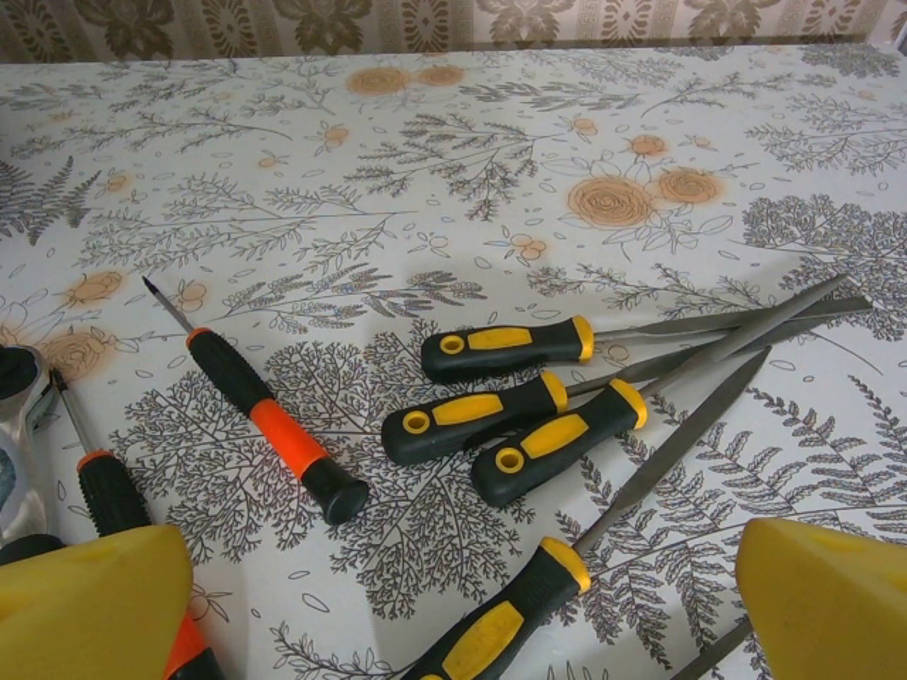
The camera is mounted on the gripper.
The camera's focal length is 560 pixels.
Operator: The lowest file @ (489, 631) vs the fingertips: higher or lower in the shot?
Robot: The lowest file @ (489, 631) is lower in the shot.
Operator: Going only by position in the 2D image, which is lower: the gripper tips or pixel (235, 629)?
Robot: In the 2D image, pixel (235, 629) appears lower than the gripper tips.
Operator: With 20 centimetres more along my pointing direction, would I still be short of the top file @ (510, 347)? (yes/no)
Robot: no
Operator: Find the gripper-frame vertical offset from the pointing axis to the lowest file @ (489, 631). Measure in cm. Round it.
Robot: Go 5 centimetres down.
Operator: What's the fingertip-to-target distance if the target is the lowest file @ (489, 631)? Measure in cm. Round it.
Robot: Something like 6 centimetres.
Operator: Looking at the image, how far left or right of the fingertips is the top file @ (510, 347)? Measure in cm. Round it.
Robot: I'd say 2 centimetres right.
